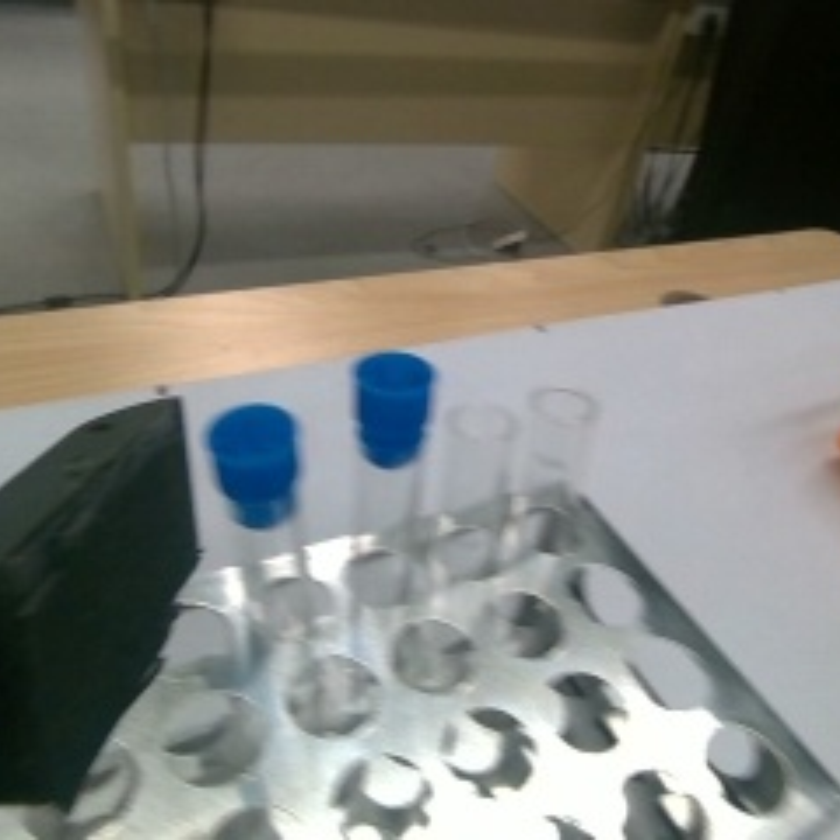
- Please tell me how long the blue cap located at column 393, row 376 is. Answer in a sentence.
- In real life, the blue cap located at column 393, row 376 is about 2 cm long.
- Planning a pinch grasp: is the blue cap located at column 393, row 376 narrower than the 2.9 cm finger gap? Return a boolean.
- True
